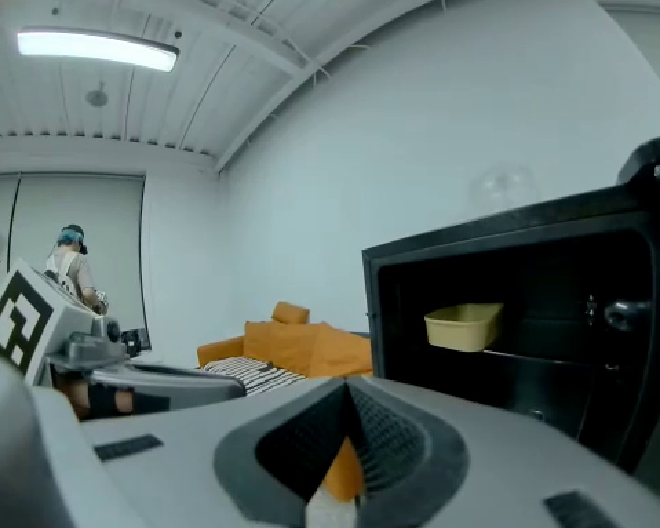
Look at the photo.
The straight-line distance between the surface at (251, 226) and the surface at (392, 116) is 1.70 m.
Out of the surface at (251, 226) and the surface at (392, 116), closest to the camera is the surface at (392, 116).
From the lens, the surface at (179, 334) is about 2.15 m away.
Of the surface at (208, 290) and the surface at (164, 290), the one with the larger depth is the surface at (208, 290).
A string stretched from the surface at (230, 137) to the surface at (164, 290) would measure 2.00 m.
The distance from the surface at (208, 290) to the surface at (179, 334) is 0.65 m.
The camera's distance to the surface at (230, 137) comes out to 2.23 m.
